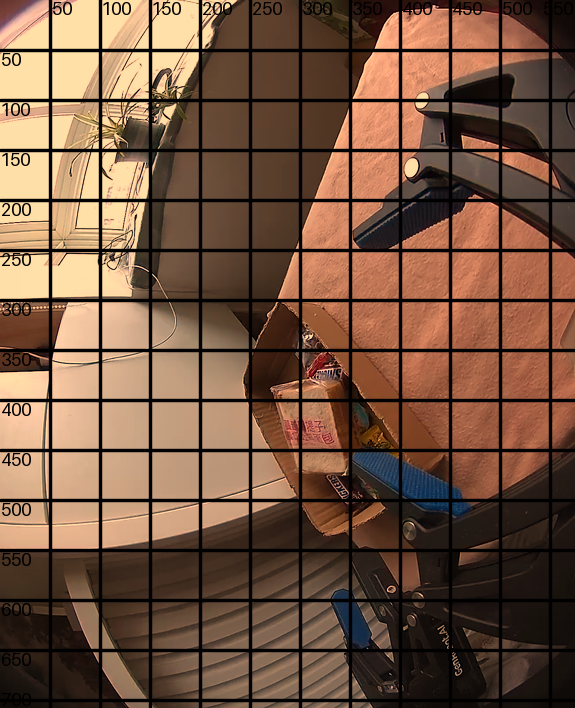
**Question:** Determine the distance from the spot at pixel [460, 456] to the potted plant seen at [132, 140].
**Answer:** 35.7 in.

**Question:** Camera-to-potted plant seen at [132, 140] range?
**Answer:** 18.6 in.

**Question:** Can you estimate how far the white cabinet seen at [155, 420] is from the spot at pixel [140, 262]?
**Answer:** 18.8 in.

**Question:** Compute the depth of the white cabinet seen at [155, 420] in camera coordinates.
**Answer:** 16.2 in.

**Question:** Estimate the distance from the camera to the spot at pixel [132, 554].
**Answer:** 9.9 in.

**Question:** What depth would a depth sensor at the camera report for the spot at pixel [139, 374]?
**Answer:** 19.3 in.

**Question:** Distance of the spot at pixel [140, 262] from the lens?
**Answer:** 26.1 in.

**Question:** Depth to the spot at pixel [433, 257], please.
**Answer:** 8.9 in.

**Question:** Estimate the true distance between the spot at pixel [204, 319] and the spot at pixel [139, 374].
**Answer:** 12.1 in.

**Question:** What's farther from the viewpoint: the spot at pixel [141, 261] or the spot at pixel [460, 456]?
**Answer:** The spot at pixel [141, 261].

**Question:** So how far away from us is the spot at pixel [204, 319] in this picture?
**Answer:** 29.8 in.

